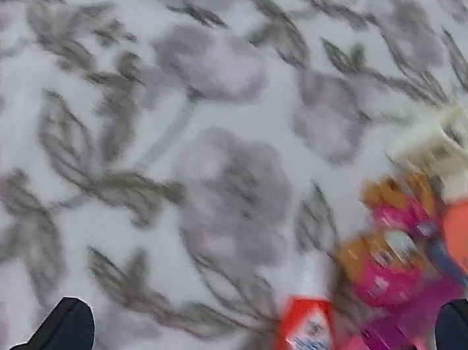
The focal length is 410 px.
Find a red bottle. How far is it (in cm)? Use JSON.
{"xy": [305, 332], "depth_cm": 18.2}
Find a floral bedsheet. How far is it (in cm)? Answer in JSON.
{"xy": [107, 44], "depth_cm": 21.6}
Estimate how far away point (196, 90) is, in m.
0.222
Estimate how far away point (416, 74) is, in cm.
27.0
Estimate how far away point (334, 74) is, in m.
0.250
